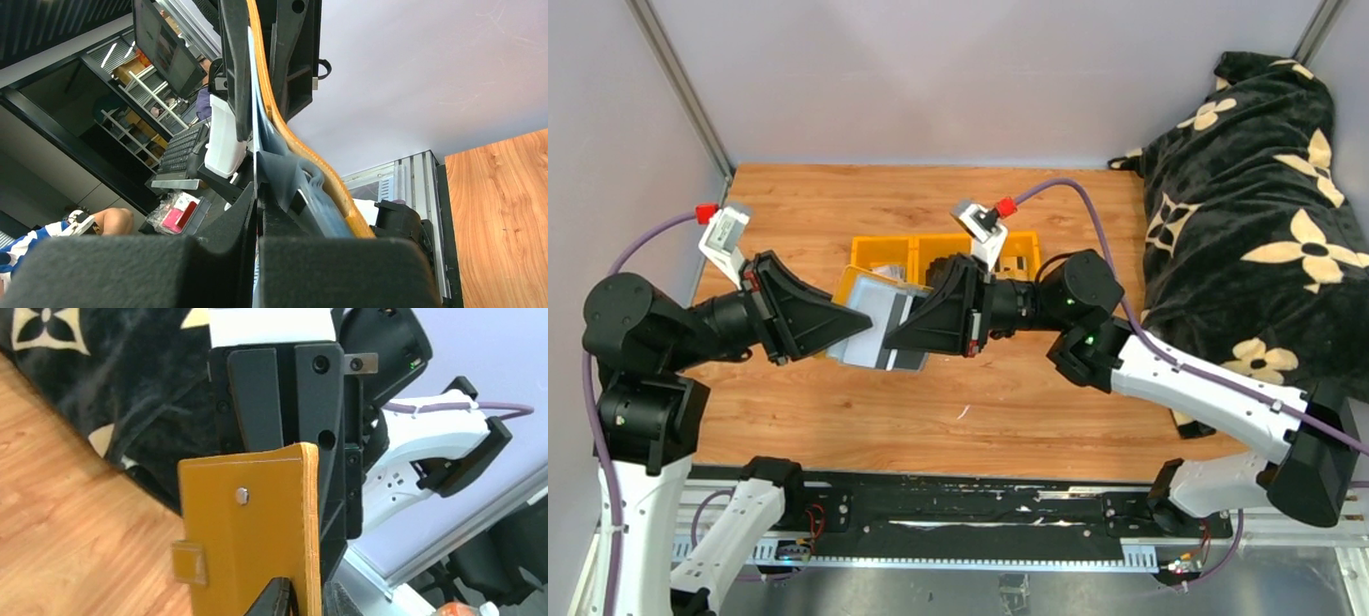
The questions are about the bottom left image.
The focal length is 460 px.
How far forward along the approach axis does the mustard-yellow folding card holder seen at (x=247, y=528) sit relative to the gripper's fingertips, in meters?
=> 0.017 meters.
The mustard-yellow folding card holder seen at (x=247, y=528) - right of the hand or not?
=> No.
